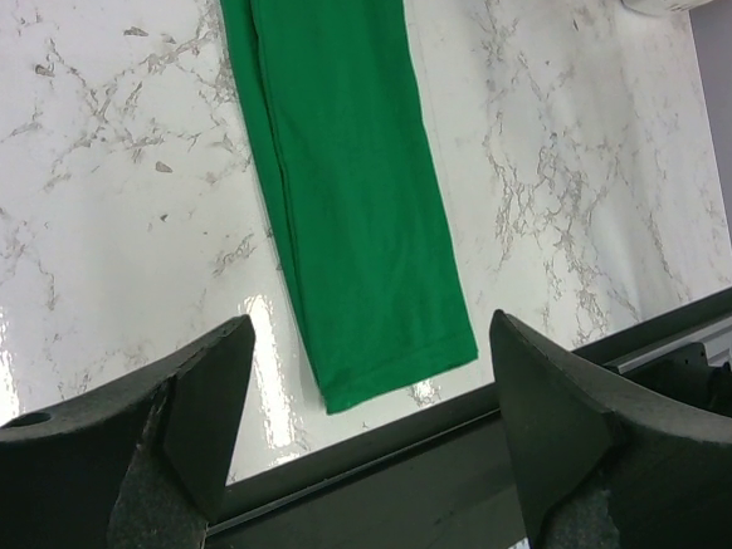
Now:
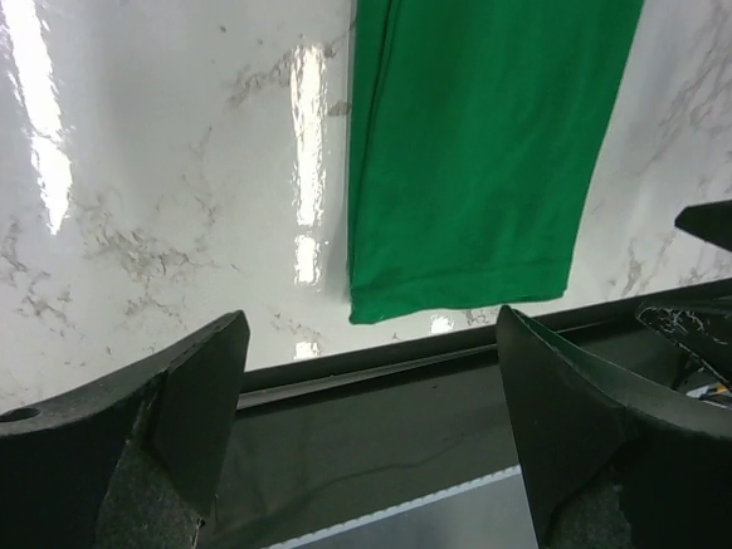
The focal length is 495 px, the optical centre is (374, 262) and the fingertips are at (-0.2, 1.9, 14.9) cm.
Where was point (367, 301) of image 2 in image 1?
[335, 395]
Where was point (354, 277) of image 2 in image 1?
[319, 380]
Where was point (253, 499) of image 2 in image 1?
out of view
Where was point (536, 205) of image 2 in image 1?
[430, 300]
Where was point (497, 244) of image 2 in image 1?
[412, 332]
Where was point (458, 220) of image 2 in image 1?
[380, 323]
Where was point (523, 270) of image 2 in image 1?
[440, 345]
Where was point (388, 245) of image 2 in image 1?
[336, 353]
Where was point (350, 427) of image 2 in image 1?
[351, 520]
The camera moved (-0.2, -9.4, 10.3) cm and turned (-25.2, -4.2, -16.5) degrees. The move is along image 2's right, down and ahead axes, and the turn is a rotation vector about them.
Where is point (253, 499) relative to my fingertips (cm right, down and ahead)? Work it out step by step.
In image 1: out of view, so can't triangulate
Depth ≈ 30.3 cm
Right of the camera ≈ -7.5 cm
Down from the camera ≈ 14.7 cm
Offset = (right, down, depth) - fingertips = (-7.5, 14.7, 30.3) - (-0.2, 1.9, 14.9) = (-7.3, 12.8, 15.4) cm
Is that point where the fingertips would close? no
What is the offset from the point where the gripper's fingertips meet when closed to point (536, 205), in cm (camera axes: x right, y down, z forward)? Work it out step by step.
In image 1: (430, 300)
Lens distortion: small
Corrected for the turn = (430, 300) rotated by (25.2, 4.2, 16.5) degrees = (491, 98)
Disparity in y = 98 - 205 = -107 px
Pixels from centre = 98 - 262 = -164 px
Depth = (focal length × move down - pixels from centre × move ahead) / disparity = (495 × (-9.4) - (-164) × 10.3) / (-107) = (-4653 - (-1689.2)) / (-107) = -2963.8 / (-107) = 27.7 cm
Right of the camera = (x - centre x) × depth / focal length = (536 - 374) × 27.7 / 495 = 9.1 cm
Down from the camera = (y - centre y) × depth / focal length = (205 - 262) × 27.7 / 495 = -3.2 cm
Offset = (right, down, depth) - fingertips = (9.1, -3.2, 27.7) - (-0.2, 1.9, 14.9) = (9.3, -5.1, 12.8) cm
Is that point where the fingertips would close? no
